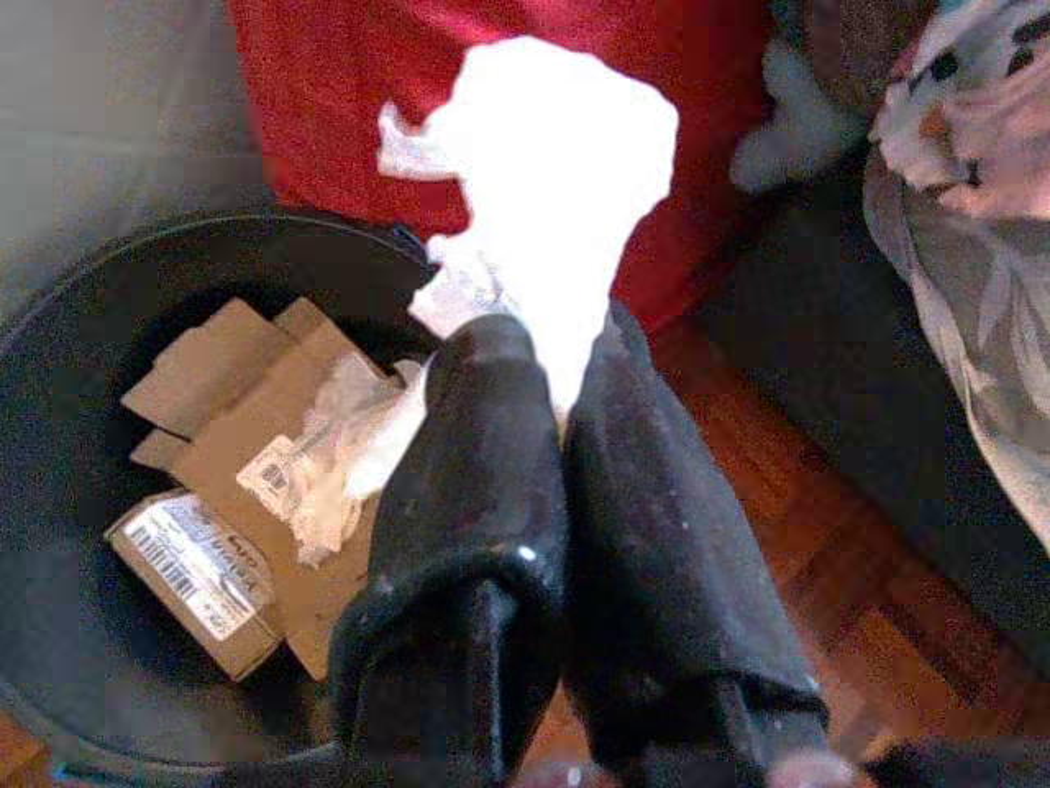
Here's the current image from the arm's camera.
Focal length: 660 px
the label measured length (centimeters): 9.3
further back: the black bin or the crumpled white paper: black bin
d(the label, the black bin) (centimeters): 16.1
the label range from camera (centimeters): 41.0
